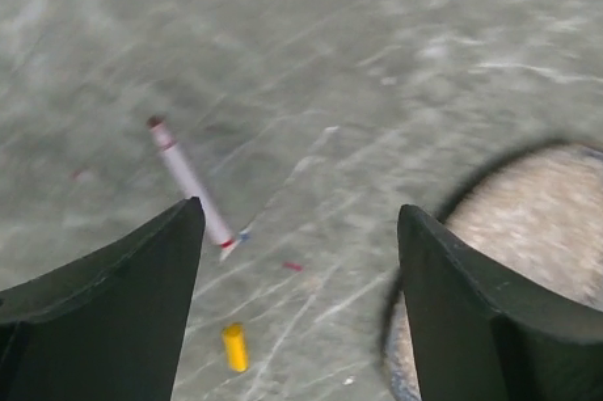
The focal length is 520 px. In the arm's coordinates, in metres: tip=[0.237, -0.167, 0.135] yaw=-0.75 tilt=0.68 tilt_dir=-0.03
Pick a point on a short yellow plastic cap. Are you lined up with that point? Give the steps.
Short yellow plastic cap: at (236, 346)
Going straight down, the gripper lands at: (175, 88)
Offset right in the picture: about 0.015 m
Offset up in the picture: about -0.170 m
Picture right, in the arm's axes = (cos(yaw), sin(yaw)) = (cos(-0.75), sin(-0.75)) = (0.732, -0.682)
Picture up, in the arm's axes = (-sin(yaw), cos(yaw)) = (0.682, 0.732)
Move = offset right * picture right + offset up * picture up = 0.015 * (0.732, -0.682) + (-0.170) * (0.682, 0.732) = (-0.105, -0.135) m
Goal = tip + move = (0.237, -0.167) + (-0.105, -0.135) = (0.132, -0.302) m
Distance to move = sqrt((-0.105)^2 + (-0.135)^2) = 0.171 m
Lined up (within 0.02 m)? 0.171 >= 0.02, so no
